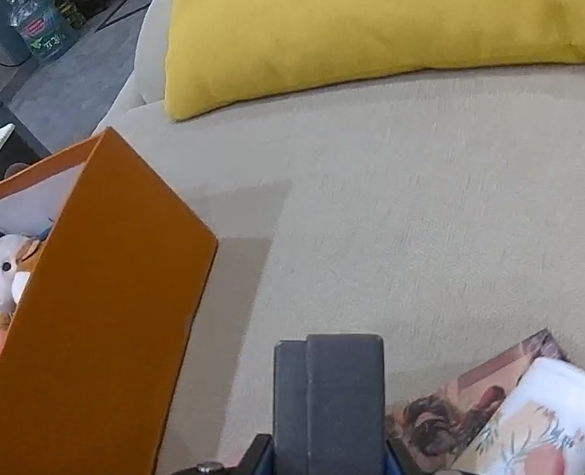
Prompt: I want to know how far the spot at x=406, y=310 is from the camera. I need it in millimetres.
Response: 266 mm

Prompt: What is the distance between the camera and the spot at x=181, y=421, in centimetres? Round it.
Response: 28 cm

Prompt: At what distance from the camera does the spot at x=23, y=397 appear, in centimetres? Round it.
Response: 20 cm

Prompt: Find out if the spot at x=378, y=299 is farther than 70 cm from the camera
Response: no

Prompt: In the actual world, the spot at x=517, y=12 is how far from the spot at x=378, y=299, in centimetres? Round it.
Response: 24 cm

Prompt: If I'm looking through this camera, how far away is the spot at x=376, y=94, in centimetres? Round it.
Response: 39 cm

